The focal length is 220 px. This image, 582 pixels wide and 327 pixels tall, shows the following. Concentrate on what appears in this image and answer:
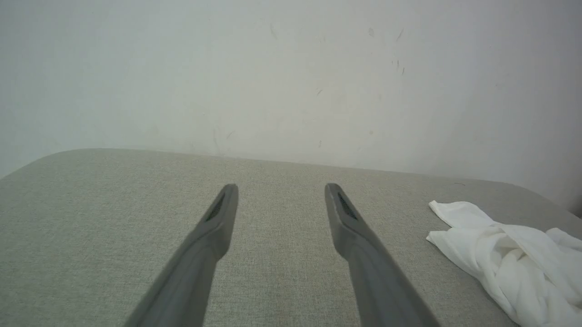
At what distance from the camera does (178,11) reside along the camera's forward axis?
0.422 meters

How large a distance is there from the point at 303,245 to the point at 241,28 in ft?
1.388

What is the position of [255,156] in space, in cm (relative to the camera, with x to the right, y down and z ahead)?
(-8.8, -0.7, 58.6)

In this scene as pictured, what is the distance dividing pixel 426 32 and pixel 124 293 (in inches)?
25.13

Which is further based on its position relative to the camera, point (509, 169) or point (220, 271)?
point (509, 169)

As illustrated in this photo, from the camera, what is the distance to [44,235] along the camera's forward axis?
0.217 m

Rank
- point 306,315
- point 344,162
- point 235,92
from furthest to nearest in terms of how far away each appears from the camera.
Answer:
point 344,162
point 235,92
point 306,315

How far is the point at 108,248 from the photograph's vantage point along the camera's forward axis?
212 millimetres

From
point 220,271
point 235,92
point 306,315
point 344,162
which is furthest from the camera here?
point 344,162

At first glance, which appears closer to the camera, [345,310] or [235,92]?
[345,310]

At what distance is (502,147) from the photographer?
62.4 centimetres

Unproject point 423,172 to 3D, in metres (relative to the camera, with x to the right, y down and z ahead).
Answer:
(0.389, 0.041, 0.643)

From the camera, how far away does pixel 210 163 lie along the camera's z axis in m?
0.394

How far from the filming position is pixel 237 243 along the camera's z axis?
0.234 m

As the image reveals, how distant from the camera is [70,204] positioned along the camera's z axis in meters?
0.261

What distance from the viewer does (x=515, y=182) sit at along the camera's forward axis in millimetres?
696

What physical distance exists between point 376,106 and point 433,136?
0.631ft

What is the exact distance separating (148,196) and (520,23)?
80.0cm

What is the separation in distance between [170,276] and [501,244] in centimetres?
30.6

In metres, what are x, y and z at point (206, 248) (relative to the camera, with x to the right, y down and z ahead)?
(-0.027, 0.030, 0.074)

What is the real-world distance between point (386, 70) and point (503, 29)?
27.4cm

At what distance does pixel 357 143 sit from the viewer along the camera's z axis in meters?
0.587

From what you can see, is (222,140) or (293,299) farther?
(222,140)
